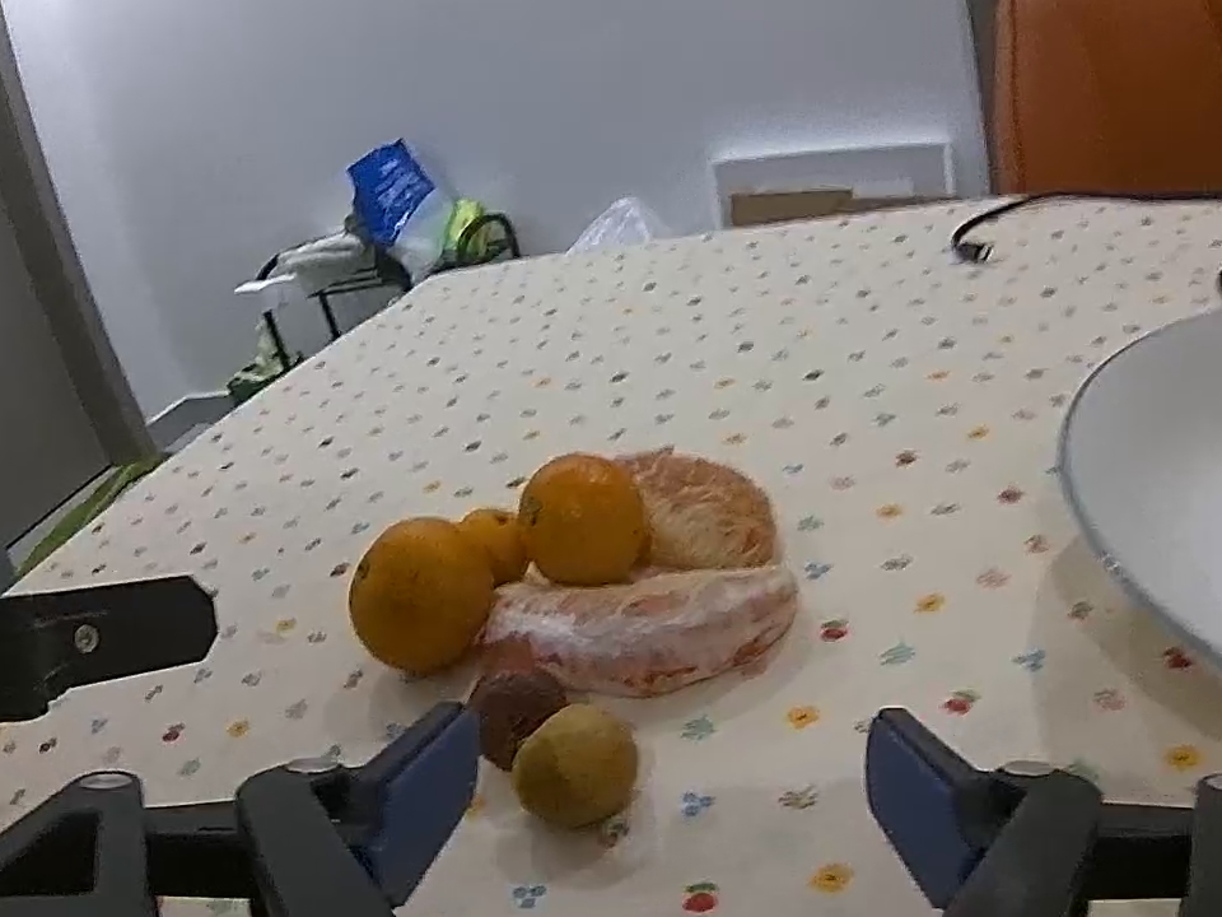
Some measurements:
**Question:** What's the orange at x=419, y=599's width?
**Answer:** 42 millimetres

**Question:** Estimate depth: the small yellow-green round fruit at x=574, y=771.
**Answer:** 197 millimetres

